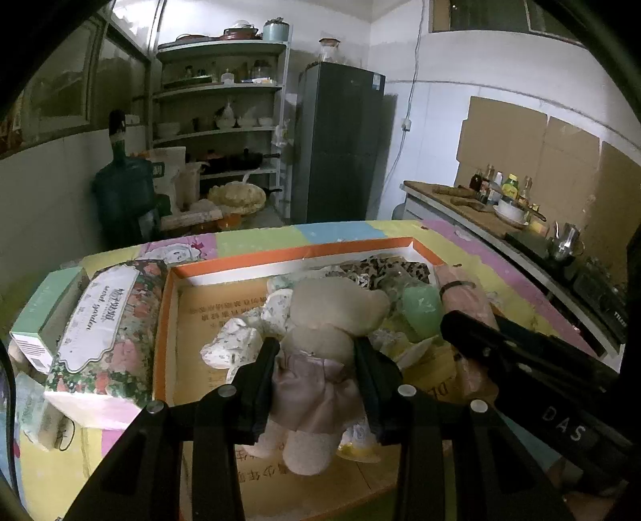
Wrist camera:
As far as I can tell, the surface at (150, 391) is 111 mm from the camera.
The camera sees the surface at (303, 320) at a depth of 123 mm.
The range from the camera to the surface at (299, 206) is 2029 mm.
The surface at (206, 430) appears at a camera distance of 56 mm.
